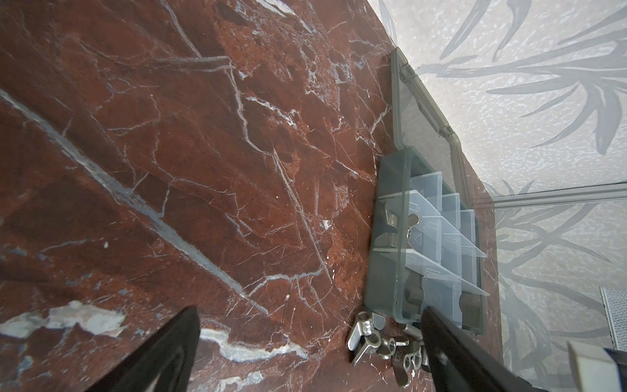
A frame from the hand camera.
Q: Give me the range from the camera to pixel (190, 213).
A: 15.5 cm
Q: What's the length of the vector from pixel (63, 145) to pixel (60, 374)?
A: 10.9 cm
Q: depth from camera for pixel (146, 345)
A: 7.1 cm
